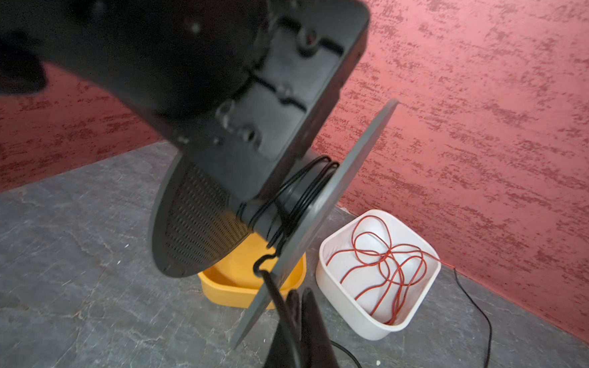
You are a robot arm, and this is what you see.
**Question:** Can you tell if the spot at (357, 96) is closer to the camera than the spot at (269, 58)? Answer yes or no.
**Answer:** No

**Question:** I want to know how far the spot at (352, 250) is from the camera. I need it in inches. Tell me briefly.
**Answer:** It's roughly 18.8 in from the lens.

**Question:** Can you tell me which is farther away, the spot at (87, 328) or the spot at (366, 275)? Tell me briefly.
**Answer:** It would be the spot at (366, 275).

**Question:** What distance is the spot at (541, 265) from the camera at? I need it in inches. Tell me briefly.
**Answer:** Roughly 18.2 in.

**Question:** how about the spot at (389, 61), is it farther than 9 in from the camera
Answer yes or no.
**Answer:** Yes

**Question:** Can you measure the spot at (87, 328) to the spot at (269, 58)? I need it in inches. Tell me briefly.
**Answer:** Approximately 15.3 in.

